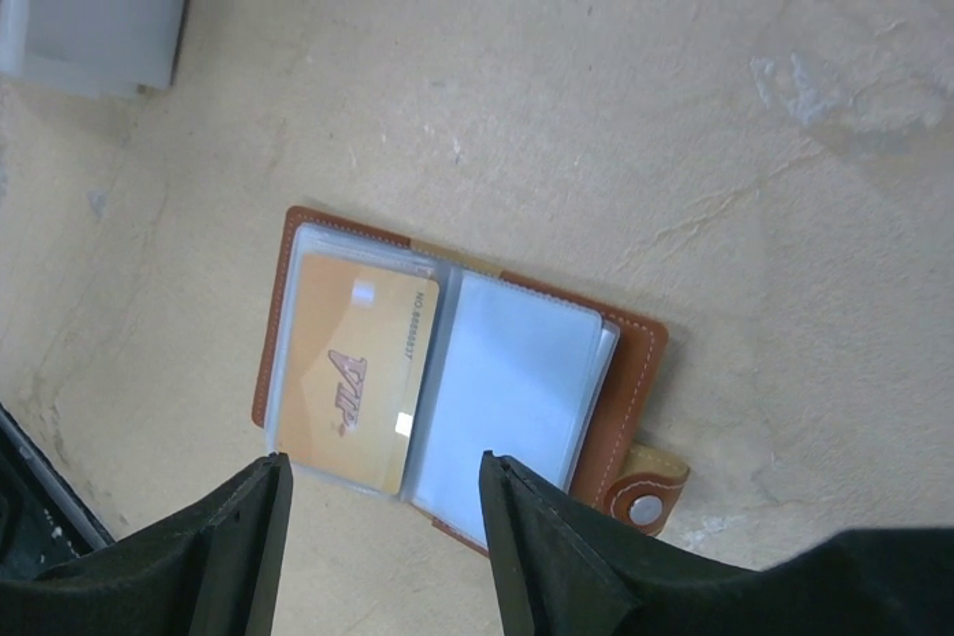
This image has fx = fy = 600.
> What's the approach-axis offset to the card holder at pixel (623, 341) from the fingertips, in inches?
1.7 inches
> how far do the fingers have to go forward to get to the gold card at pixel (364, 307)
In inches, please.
3.0 inches
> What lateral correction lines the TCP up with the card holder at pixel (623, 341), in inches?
right: 2.9 inches
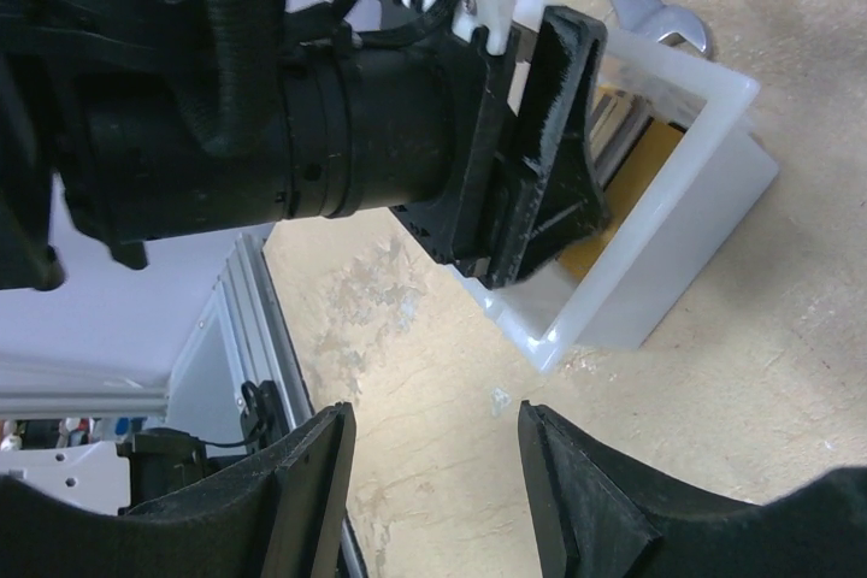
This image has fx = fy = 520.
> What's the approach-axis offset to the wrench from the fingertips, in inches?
7.7 inches
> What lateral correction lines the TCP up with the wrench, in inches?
right: 4.6 inches
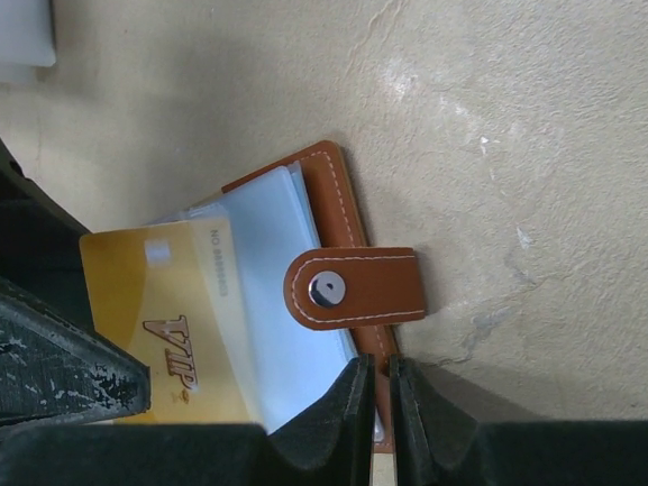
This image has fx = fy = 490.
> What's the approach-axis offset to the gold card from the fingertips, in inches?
1.3 inches
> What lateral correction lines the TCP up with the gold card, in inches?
left: 3.1 inches
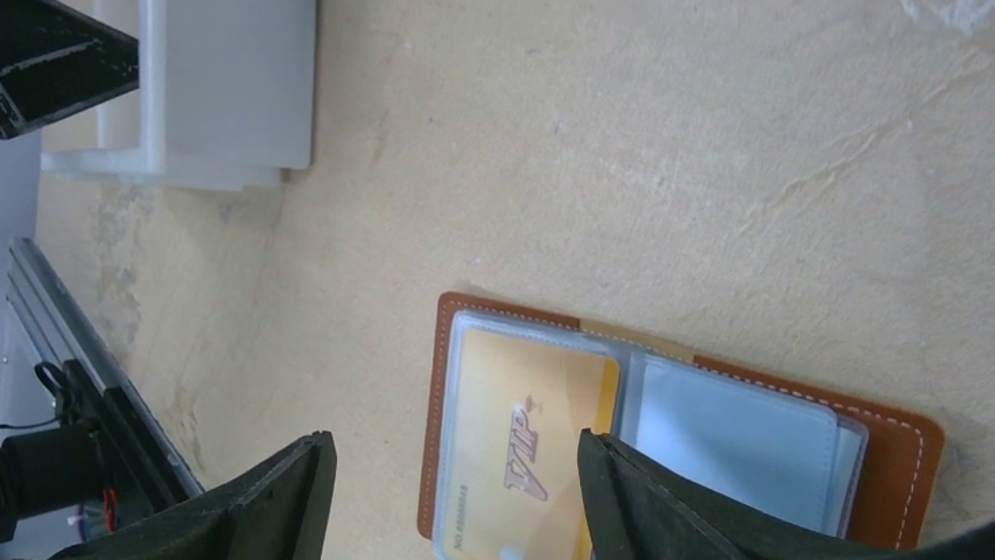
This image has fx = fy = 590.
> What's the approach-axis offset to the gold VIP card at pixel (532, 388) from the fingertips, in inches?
1.2 inches
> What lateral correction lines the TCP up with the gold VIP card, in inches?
right: 0.9 inches
